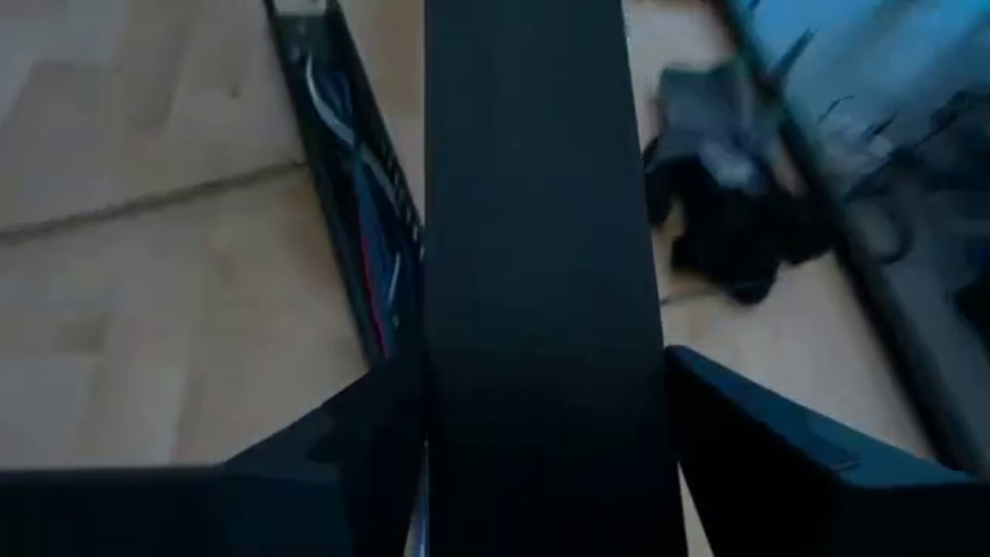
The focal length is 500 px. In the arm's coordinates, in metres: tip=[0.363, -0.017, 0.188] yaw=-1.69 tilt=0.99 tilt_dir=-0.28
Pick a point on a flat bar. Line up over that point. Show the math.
Flat bar: pixel (532, 265)
Where the gripper would land: (543, 365)
Gap right in the picture ≈ -0.008 m
Gap up in the picture ≈ 0.012 m
Picture right, in the arm's axes = (cos(yaw), sin(yaw)) = (cos(-1.69), sin(-1.69)) = (-0.119, -0.993)
Picture up, in the arm's axes = (-sin(yaw), cos(yaw)) = (0.993, -0.119)
Move = gap right * picture right + gap up * picture up = -0.008 * (-0.119, -0.993) + 0.012 * (0.993, -0.119) = (0.013, 0.007) m
Goal = tip + move = (0.363, -0.017) + (0.013, 0.007) = (0.376, -0.010) m
Length of the move = sqrt(0.013^2 + 0.007^2) = 0.015 m
Lined up before the move (within 0.02 m)? 0.015 < 0.02, so yes
